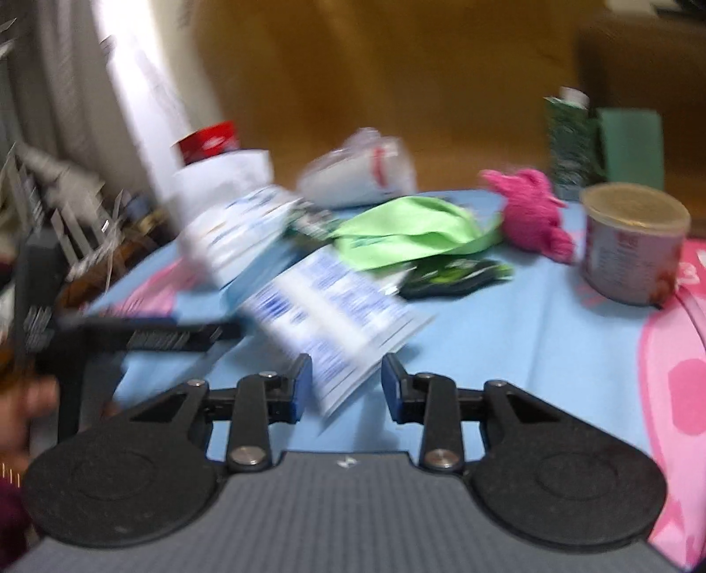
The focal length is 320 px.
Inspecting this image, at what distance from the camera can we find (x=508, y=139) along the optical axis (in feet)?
1.291

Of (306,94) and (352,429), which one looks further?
(306,94)

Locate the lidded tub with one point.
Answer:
[633, 249]

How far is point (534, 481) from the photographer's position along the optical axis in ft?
0.144

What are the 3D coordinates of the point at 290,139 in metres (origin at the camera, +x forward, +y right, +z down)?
(0.617, -0.107, -0.291)

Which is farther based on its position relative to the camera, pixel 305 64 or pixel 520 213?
pixel 305 64

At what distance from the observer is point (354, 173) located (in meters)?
0.429

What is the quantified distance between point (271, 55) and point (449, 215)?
49.8 centimetres

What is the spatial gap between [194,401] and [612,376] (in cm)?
19.0

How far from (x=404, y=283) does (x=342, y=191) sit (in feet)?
0.827

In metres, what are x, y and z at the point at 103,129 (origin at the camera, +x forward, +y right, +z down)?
(0.731, -0.734, -0.474)

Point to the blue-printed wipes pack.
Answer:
[327, 309]

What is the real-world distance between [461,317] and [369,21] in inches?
17.85

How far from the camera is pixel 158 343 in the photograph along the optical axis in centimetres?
17.5

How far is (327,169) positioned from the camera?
1.490 feet

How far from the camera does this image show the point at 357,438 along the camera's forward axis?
6.26 inches

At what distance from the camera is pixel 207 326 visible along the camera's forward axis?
20.0cm

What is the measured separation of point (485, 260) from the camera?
0.239 metres

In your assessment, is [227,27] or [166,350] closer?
[166,350]
